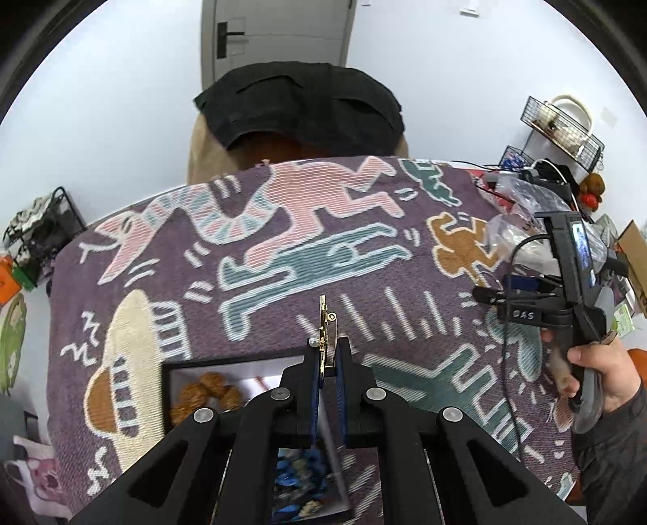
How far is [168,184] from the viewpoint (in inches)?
51.00

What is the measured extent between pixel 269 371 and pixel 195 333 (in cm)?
8.4

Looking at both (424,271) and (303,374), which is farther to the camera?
(424,271)

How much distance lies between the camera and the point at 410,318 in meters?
0.239

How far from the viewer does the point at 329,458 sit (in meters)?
0.139

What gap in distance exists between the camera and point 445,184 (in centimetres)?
40.7

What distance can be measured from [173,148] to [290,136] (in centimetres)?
119.1

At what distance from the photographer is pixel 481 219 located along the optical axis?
37.0 cm

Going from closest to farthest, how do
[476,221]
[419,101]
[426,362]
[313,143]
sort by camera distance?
[426,362] < [476,221] < [313,143] < [419,101]

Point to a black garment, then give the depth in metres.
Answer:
[299,105], 0.426 metres

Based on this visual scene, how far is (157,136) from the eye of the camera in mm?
1012

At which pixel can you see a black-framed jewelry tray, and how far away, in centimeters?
(227, 360), 14.7 centimeters

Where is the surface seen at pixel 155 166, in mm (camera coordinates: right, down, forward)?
(-1044, -704, 1149)

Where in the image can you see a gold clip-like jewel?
(322, 319)

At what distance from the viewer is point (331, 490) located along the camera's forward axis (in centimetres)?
12.3

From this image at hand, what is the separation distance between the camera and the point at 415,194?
36.8 centimetres

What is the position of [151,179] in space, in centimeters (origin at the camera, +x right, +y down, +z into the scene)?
(-110.0, -64.3, 119.7)

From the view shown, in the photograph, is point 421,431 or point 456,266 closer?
point 421,431

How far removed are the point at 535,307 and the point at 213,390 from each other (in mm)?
272

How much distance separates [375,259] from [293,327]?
0.123m
